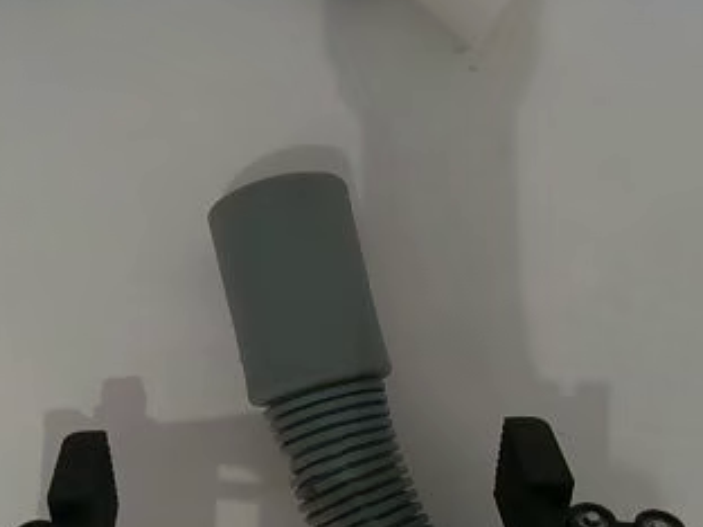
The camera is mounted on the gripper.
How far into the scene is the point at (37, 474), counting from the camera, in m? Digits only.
0.159
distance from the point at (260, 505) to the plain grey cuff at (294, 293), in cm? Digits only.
4.2
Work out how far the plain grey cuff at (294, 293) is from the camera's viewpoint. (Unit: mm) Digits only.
145
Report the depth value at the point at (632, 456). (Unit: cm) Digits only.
16.1
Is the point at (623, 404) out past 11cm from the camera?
yes
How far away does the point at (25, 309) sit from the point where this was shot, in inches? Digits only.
6.5
